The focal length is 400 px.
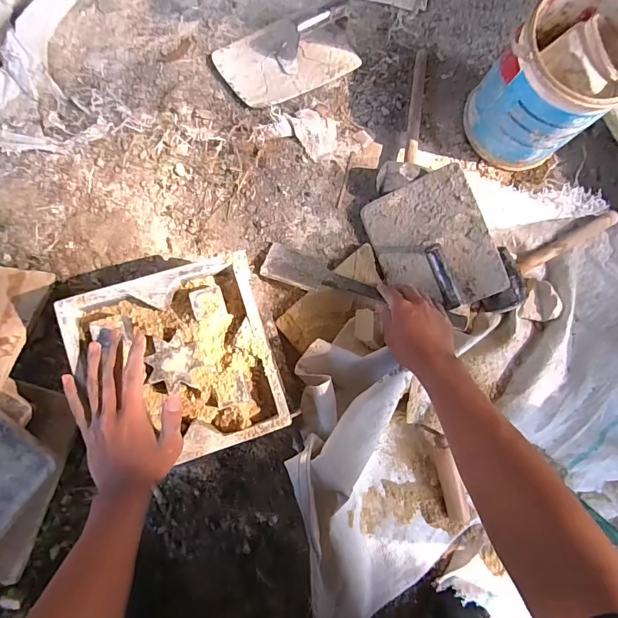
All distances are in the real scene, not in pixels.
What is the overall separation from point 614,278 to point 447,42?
517 mm

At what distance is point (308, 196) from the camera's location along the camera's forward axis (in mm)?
674

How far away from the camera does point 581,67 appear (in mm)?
551

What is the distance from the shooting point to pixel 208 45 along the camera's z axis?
694mm

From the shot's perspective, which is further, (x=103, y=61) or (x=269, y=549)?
(x=103, y=61)

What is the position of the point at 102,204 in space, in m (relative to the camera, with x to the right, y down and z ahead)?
(-0.328, -0.164, 0.639)

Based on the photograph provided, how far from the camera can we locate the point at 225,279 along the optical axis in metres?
0.537

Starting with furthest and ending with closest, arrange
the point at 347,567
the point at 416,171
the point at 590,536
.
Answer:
the point at 416,171, the point at 347,567, the point at 590,536

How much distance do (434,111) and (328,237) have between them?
0.998ft

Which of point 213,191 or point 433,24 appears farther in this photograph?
point 433,24

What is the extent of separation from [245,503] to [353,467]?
215 mm

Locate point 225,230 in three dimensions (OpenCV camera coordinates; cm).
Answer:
(-13.5, -12.7, 65.1)

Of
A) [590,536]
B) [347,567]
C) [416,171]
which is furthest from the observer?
[416,171]

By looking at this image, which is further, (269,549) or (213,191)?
(213,191)

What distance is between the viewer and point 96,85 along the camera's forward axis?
2.162 ft

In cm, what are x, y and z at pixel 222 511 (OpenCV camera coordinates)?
(-13.1, 30.7, 59.8)

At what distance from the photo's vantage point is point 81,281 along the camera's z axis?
0.617m

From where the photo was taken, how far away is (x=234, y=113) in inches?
26.66

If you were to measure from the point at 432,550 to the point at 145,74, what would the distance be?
89.0 cm

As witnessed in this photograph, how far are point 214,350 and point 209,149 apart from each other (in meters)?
0.353

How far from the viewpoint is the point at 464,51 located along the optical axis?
29.19 inches

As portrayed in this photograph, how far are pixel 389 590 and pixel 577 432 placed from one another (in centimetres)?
39.4

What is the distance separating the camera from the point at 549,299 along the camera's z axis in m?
0.663
